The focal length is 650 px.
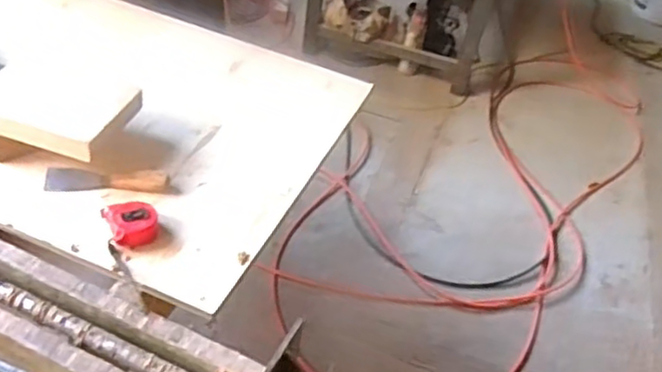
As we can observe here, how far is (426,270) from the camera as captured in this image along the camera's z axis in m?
1.88

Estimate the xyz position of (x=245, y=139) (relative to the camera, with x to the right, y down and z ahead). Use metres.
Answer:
(-0.136, -0.074, 1.032)

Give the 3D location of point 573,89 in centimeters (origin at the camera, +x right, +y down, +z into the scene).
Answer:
(96.9, -38.6, 259.1)

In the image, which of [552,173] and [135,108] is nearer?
[135,108]

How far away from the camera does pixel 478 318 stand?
1.75 m

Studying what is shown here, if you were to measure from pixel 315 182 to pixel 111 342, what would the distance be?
136.9 cm

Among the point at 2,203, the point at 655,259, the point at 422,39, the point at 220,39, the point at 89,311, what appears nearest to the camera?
the point at 89,311

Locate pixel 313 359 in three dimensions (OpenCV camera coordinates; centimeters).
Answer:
(-4.4, 42.5, 159.3)

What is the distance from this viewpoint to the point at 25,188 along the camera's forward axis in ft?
2.96

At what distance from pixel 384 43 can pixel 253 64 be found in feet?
4.47

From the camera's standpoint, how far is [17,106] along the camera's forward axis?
3.100 ft

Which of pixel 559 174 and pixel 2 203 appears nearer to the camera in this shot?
pixel 2 203

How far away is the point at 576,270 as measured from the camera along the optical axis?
1.87 metres

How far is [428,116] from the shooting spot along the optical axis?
7.914 feet

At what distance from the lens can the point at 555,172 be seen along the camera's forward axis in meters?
2.18

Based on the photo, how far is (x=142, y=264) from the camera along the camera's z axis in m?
0.82

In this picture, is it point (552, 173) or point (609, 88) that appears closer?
point (552, 173)

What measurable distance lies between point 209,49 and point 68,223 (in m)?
0.49

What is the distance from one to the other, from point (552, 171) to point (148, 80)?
5.015 feet

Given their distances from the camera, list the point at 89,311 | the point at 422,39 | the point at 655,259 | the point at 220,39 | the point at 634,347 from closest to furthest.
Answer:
the point at 89,311 < the point at 220,39 < the point at 634,347 < the point at 655,259 < the point at 422,39

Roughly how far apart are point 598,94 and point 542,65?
24.2cm

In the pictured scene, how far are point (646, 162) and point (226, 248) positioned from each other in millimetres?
1843

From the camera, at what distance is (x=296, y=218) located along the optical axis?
1.94 meters
